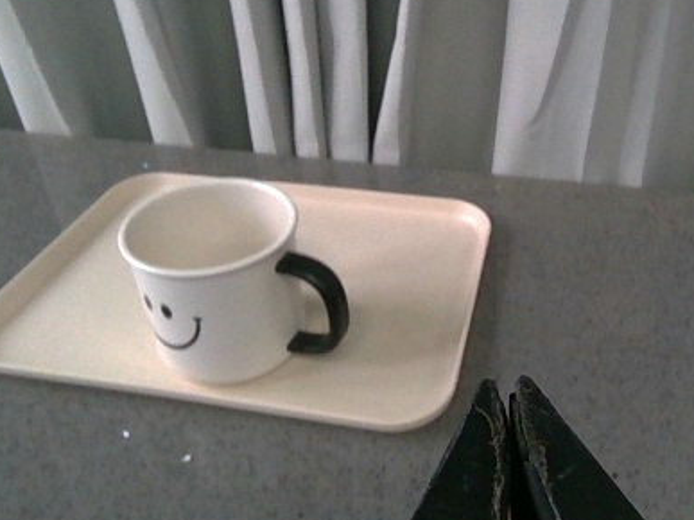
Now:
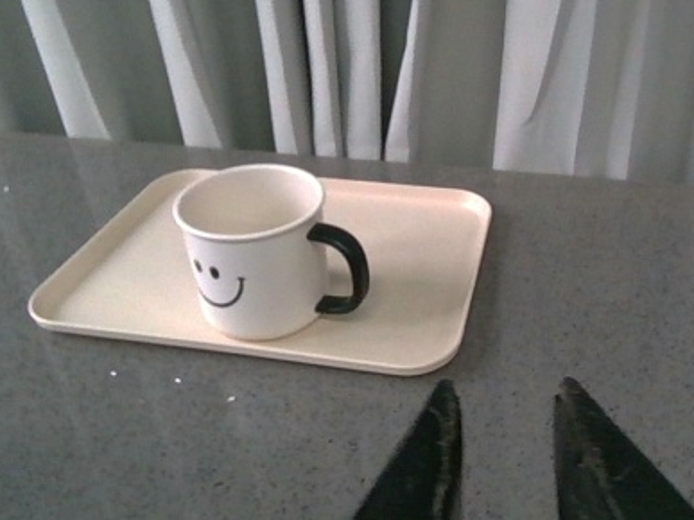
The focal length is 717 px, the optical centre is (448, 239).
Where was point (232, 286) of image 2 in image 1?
[187, 326]
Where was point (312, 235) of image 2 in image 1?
[282, 267]
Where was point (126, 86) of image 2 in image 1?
[88, 78]
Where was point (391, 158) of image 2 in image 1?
[380, 160]
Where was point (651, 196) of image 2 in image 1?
[668, 207]
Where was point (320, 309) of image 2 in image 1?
[293, 348]
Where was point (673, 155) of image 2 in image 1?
[693, 161]
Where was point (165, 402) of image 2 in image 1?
[110, 462]
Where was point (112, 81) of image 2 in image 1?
[72, 72]
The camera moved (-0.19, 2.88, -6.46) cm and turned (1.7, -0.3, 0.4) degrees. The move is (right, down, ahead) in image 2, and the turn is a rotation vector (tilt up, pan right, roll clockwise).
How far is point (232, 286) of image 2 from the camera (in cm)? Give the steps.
In image 1: (187, 326)
Lens distortion: small
Corrected for the turn = (187, 326) rotated by (-1.7, 0.3, -0.4) degrees = (191, 349)
Disparity in y = 349 - 286 = 63 px
Pixels from centre = 349 - 239 = 110 px
Depth = (focal length * move down - pixels from centre * move ahead) / disparity = (717 * 2.88 - 110 * (-6.46)) / 63 = (2064.96 - (-710.6)) / 63 = 2775.56 / 63 = 44.1 cm
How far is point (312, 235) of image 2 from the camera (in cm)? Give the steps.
In image 1: (282, 267)
Lens distortion: small
Corrected for the turn = (282, 267) rotated by (-1.7, 0.3, -0.4) degrees = (286, 289)
Disparity in y = 289 - 235 = 54 px
Pixels from centre = 289 - 239 = 50 px
Depth = (focal length * move down - pixels from centre * move ahead) / disparity = (717 * 2.88 - 50 * (-6.46)) / 54 = (2064.96 - (-323)) / 54 = 2387.96 / 54 = 44.2 cm
